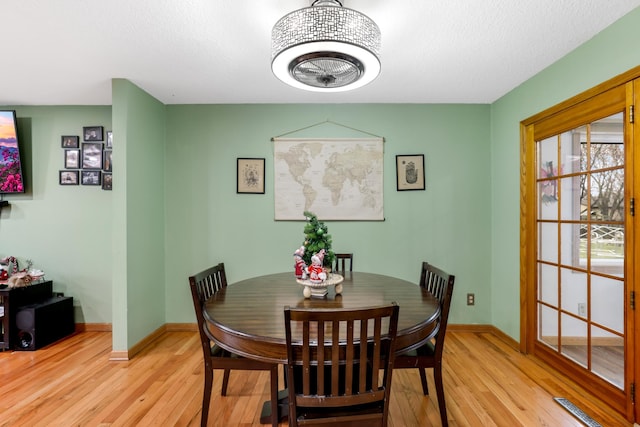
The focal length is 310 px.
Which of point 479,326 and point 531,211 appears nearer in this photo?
point 531,211

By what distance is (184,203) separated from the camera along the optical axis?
3447 mm

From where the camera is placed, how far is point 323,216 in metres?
3.42

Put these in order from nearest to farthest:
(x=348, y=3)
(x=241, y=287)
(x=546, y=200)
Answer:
(x=348, y=3) → (x=241, y=287) → (x=546, y=200)

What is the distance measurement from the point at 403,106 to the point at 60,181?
3.88 meters

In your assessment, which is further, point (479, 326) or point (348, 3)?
point (479, 326)

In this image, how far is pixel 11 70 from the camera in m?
2.62

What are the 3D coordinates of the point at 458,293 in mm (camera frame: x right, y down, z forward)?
(1511, 873, 3396)

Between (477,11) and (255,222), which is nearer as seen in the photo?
(477,11)

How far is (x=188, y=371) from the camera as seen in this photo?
8.38ft

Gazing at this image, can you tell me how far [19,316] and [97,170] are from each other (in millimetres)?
1582

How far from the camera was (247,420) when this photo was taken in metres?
1.94

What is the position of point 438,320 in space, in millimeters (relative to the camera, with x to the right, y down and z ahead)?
(665, 601, 1748)

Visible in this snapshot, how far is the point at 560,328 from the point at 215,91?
3.71 m

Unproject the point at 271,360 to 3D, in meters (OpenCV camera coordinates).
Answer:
(-0.21, 0.63, 1.34)

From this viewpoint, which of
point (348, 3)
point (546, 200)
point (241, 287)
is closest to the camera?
point (348, 3)

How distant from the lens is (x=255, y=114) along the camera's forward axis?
11.3 feet

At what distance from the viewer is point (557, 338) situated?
2.54 metres

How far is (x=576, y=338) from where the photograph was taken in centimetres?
235

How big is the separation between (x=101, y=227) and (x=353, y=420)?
3430 millimetres

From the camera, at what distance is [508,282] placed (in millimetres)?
3135

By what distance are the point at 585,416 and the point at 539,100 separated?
2370 mm

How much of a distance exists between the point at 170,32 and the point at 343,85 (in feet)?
4.02
